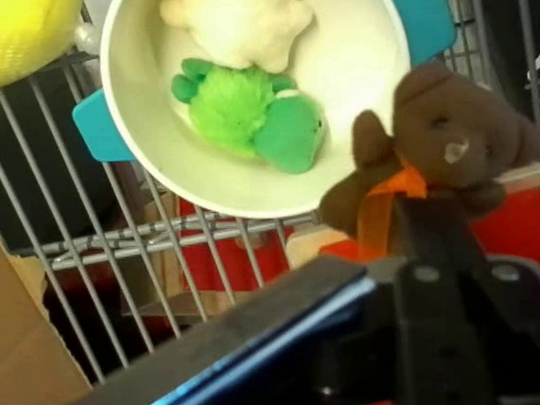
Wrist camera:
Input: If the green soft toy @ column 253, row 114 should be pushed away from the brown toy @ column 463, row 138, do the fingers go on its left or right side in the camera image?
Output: right
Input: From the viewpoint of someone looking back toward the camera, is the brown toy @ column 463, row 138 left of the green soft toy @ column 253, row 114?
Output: yes
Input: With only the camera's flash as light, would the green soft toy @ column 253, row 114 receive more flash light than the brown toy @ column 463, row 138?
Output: no
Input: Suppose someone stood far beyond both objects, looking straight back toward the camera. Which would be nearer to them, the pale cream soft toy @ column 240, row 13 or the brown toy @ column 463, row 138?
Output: the pale cream soft toy
